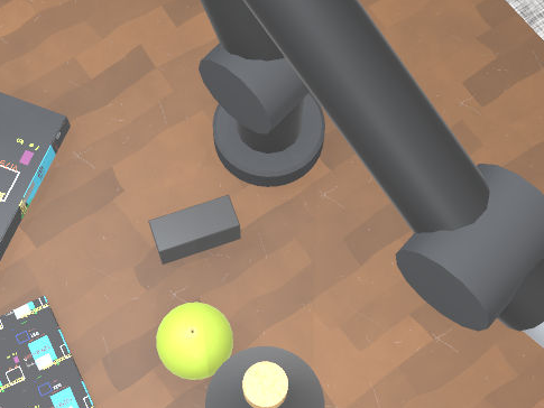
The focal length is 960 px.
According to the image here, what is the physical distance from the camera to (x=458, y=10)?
110.6cm

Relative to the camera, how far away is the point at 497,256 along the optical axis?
720 mm

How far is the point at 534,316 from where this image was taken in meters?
0.760

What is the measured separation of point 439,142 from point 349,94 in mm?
78

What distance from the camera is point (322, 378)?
0.946 m

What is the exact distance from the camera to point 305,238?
1001mm

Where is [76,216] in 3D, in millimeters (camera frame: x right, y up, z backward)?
(-205, -14, -1007)

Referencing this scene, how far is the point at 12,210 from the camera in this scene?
98.3 centimetres

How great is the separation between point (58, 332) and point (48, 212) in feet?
0.442

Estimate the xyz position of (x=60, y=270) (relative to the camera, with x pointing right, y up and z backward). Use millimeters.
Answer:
(-218, -69, -984)

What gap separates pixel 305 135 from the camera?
3.300ft

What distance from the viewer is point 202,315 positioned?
35.53 inches

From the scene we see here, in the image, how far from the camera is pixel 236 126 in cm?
100.1

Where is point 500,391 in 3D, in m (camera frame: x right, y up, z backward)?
(0.225, -0.184, -0.944)
